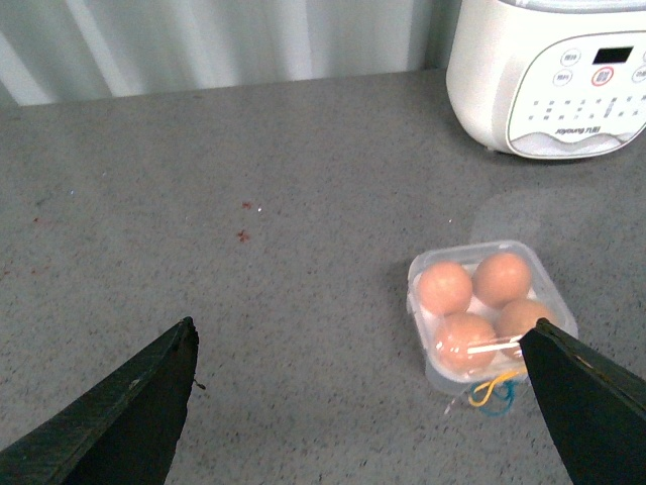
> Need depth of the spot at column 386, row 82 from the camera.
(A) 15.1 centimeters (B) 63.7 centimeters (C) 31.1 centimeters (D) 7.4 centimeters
B
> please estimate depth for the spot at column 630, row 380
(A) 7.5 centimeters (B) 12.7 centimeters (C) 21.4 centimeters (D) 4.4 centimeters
A
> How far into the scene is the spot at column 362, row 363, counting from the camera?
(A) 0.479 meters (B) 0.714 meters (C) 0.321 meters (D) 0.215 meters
C
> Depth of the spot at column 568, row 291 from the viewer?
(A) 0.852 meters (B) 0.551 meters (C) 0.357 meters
C
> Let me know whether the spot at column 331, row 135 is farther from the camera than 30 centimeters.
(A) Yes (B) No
A
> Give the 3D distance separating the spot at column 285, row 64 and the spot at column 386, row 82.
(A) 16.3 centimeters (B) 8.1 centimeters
A
